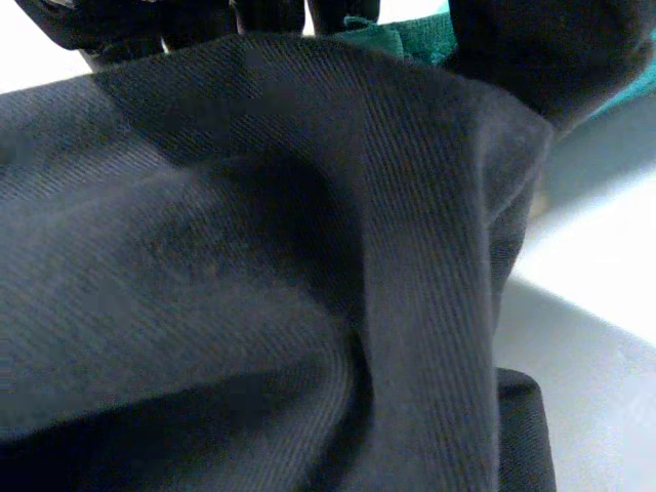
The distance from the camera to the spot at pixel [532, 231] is 179 millimeters.
